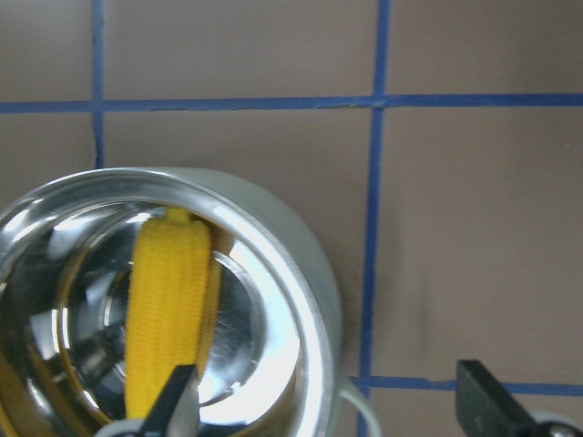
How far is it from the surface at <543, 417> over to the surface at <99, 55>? Best guess: 484 mm.
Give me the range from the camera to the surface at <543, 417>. 348 mm or so.
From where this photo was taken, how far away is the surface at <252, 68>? Depth: 354 mm.
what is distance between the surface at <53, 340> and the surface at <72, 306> They're about 28 mm apart.
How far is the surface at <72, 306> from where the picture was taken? Depth: 326 mm.
